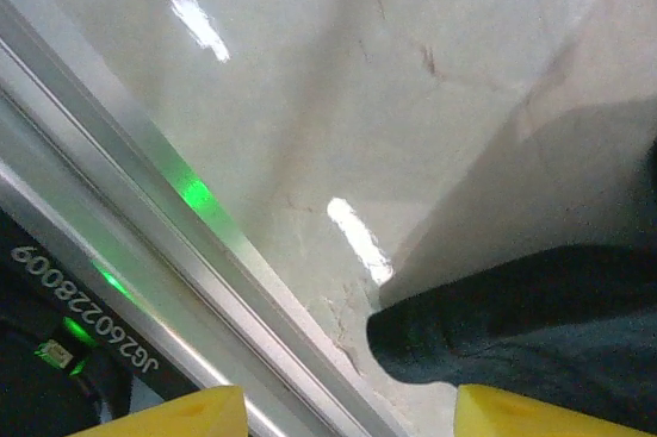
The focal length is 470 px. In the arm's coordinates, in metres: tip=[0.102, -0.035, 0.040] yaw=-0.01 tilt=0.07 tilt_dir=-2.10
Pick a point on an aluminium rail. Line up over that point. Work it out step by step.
Aluminium rail: pixel (152, 219)
Going straight down, the gripper lands at: (353, 307)
Gap right in the image ≈ -0.055 m
Gap up in the image ≈ 0.017 m
Image right, in the arm's axes = (cos(yaw), sin(yaw)) = (cos(-0.01), sin(-0.01)) = (1.000, -0.010)
Image up, in the arm's axes = (-sin(yaw), cos(yaw)) = (0.010, 1.000)
Move = gap right * image right + gap up * image up = -0.055 * (1.000, -0.010) + 0.017 * (0.010, 1.000) = (-0.055, 0.018) m
Target = tip + move = (0.102, -0.035) + (-0.055, 0.018) = (0.047, -0.017) m
Distance to move = sqrt((-0.055)^2 + 0.018^2) = 0.058 m
Already lined up (within 0.02 m)? 0.058 >= 0.02, so no
